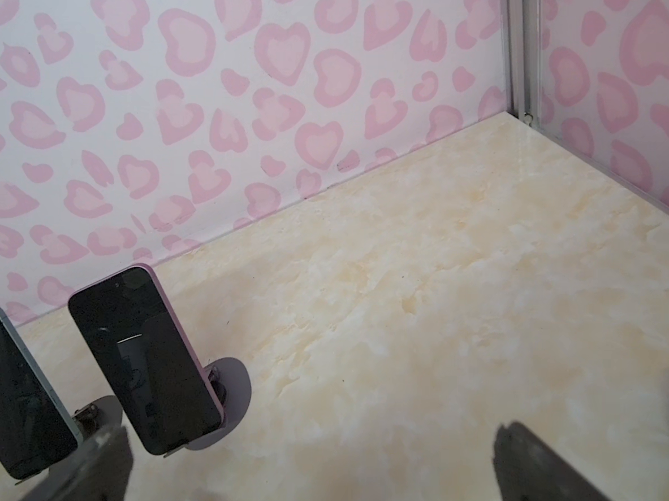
the surface at 231,30 depth: 17.8 inches
the surface at 154,337 depth estimate: 11.6 inches
further back: the surface at 39,388 or the surface at 493,498: The surface at 39,388
the surface at 224,219 depth estimate: 23.6 inches
the surface at 108,102 depth (from camera): 18.4 inches
measured distance the surface at 154,337 to the surface at 108,102: 13.3 inches
the surface at 39,388 to the surface at 231,30 straight line: 16.3 inches
